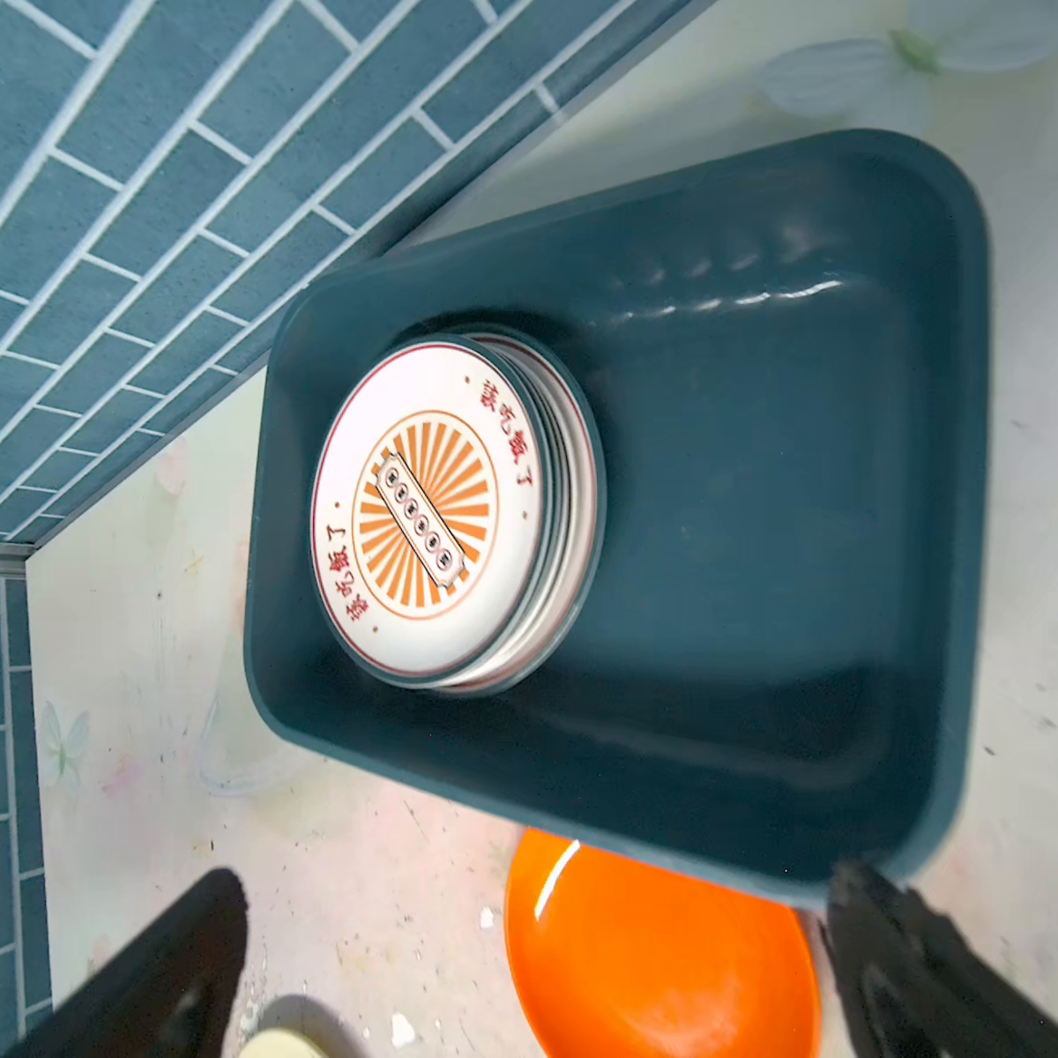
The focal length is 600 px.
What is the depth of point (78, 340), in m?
0.46
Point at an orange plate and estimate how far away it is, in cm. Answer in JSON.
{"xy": [656, 964], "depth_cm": 28.9}
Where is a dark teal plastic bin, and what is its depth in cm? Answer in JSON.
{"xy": [738, 733], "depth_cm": 27.7}
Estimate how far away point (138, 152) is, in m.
0.34
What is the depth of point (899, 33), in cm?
26.7
